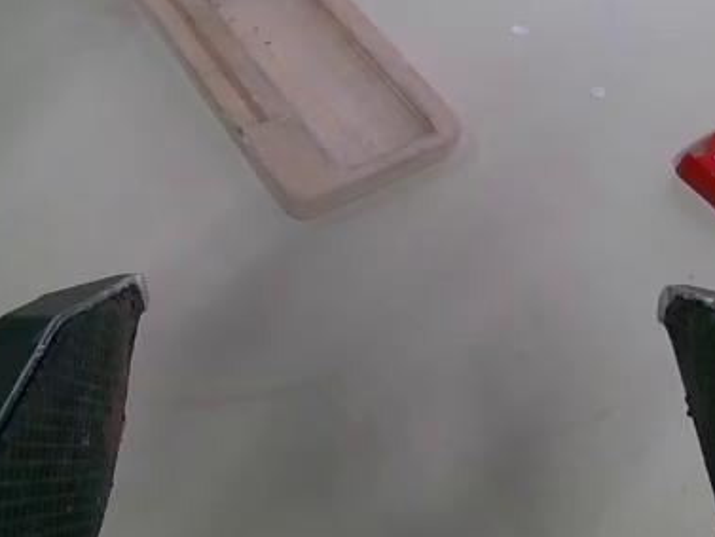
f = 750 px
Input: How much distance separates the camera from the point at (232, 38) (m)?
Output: ~0.226 m
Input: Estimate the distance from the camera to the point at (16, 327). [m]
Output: ~0.073 m
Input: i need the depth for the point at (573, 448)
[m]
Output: ~0.163 m
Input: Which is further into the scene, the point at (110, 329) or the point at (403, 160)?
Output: the point at (403, 160)
